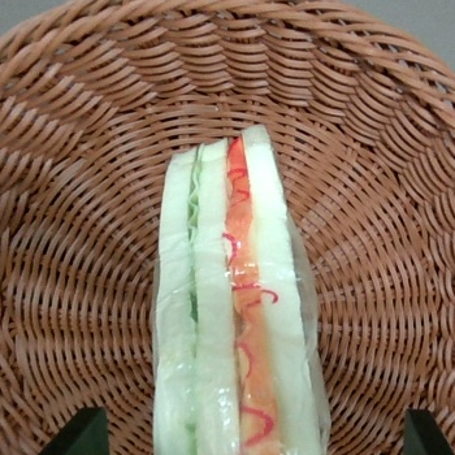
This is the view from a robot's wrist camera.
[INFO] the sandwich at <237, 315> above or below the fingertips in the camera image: Above
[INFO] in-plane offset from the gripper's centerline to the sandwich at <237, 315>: Left 0.7 centimeters and up 3.3 centimeters
